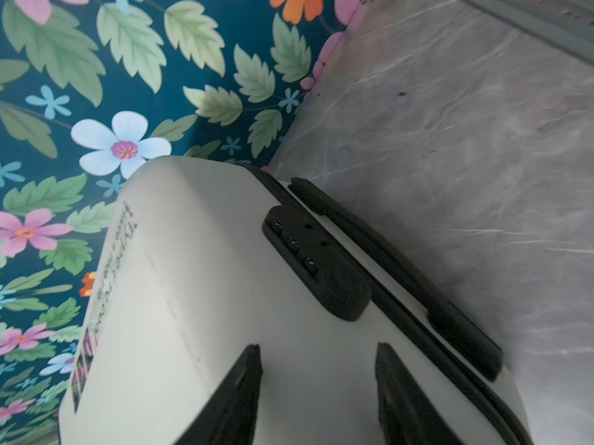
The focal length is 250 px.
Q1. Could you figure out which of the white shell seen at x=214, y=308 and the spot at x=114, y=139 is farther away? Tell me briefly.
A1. The spot at x=114, y=139 is the more distant one.

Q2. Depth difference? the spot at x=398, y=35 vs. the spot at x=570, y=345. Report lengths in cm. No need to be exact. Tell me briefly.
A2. 8 centimeters behind.

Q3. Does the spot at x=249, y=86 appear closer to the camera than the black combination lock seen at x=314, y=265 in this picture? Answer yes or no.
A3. no

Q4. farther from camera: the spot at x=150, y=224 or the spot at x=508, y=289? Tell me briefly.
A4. Farther: the spot at x=508, y=289

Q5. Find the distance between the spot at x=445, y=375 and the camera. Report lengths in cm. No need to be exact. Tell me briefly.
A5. 12 centimeters.

